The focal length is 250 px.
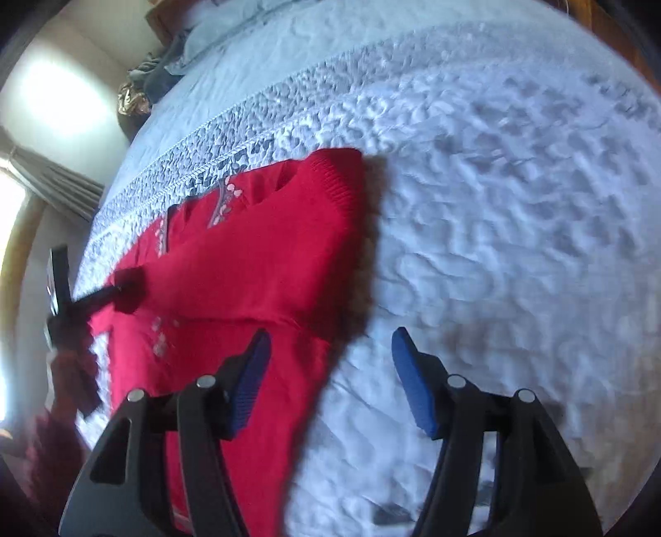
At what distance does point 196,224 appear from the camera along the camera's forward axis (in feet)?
0.98

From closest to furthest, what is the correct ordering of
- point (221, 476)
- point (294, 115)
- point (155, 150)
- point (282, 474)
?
1. point (221, 476)
2. point (282, 474)
3. point (294, 115)
4. point (155, 150)

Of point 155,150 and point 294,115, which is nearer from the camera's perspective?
point 294,115

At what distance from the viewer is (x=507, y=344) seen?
4.18 inches

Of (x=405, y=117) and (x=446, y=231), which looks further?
(x=405, y=117)

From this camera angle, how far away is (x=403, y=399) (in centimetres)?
12.4

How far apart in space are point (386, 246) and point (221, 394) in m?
0.13

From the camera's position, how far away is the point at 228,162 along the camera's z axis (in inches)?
12.61

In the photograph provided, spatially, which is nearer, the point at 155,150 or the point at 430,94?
the point at 430,94

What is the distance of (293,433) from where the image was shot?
0.14m

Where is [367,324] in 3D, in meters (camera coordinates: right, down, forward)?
(0.021, 0.031, 0.149)

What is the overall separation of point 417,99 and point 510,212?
0.14 m

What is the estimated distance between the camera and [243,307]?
19.4 centimetres

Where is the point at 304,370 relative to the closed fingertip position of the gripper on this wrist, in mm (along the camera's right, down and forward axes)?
(-19, 28, 28)

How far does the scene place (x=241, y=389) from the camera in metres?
0.08

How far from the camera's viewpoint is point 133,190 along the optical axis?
1.684 ft

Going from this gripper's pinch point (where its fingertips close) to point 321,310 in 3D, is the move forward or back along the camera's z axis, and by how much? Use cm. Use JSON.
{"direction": "forward", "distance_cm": 2.9}

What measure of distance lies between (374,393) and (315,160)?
0.540 feet

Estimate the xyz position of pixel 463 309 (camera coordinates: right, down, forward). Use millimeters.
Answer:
(71, 20, 124)

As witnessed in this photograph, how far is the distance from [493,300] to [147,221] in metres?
0.55

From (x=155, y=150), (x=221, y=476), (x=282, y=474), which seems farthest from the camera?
(x=155, y=150)

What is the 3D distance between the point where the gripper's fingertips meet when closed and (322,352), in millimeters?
31

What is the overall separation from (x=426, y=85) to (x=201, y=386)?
28.7 centimetres

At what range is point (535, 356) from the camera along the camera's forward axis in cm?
9.6

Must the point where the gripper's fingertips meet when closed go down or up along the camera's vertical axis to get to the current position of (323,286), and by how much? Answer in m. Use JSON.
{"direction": "up", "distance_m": 0.028}

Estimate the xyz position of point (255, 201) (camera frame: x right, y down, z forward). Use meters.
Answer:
(-0.078, -0.072, 0.244)

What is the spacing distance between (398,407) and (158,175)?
2.043 feet
